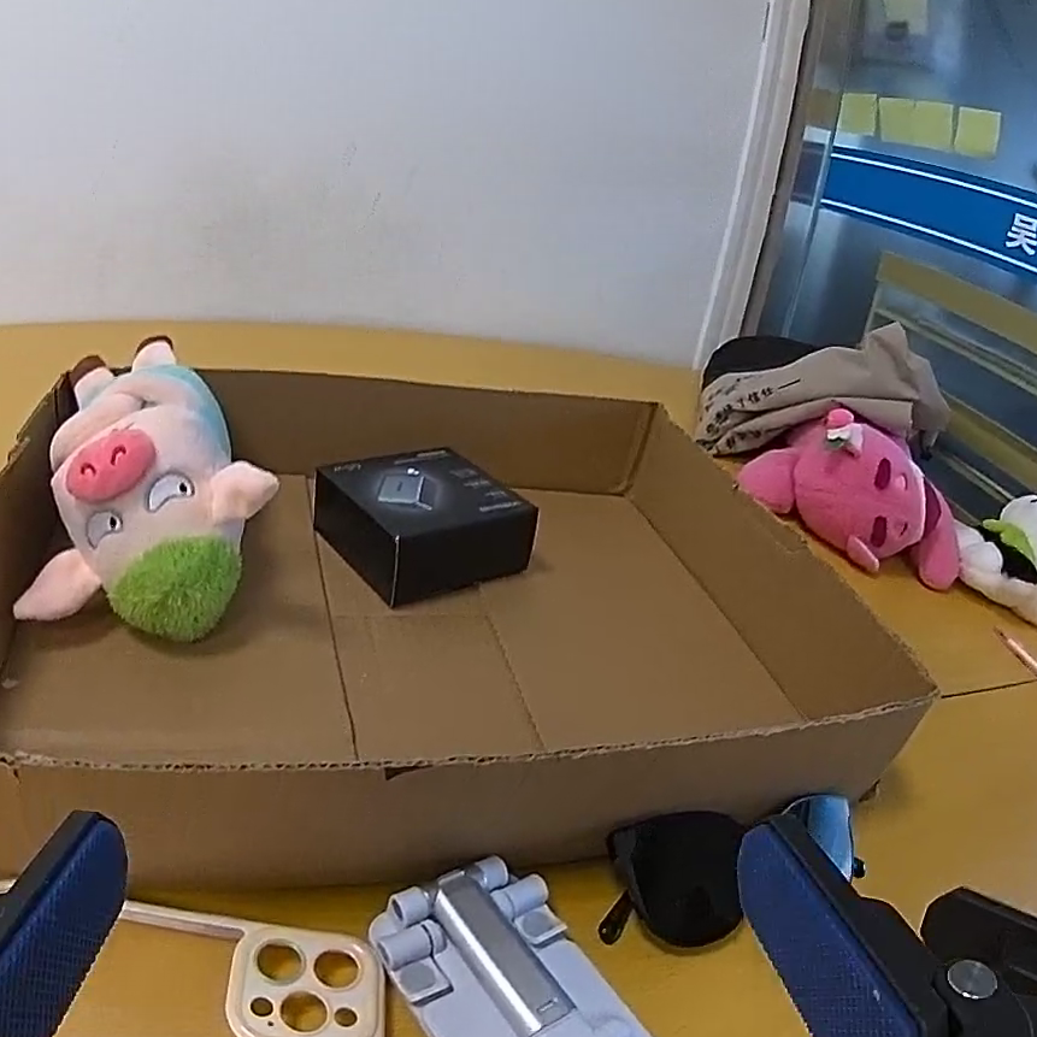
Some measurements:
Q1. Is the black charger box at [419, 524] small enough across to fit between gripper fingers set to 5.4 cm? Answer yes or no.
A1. no

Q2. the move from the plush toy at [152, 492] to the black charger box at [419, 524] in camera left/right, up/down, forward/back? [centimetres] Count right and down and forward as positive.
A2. [12.3, 0.9, 8.1]

